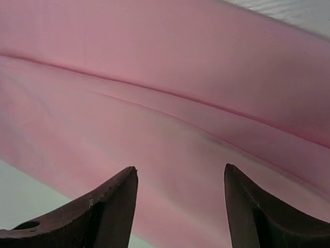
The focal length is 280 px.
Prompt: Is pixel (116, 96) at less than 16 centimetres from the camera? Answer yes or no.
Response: No

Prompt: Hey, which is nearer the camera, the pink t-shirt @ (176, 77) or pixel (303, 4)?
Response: Pixel (303, 4) is closer.

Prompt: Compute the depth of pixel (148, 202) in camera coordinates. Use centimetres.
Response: About 23.3 centimetres from the camera.

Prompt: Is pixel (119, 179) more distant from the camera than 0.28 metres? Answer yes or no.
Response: No

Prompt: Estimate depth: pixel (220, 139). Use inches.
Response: Roughly 6.8 inches from the viewpoint.

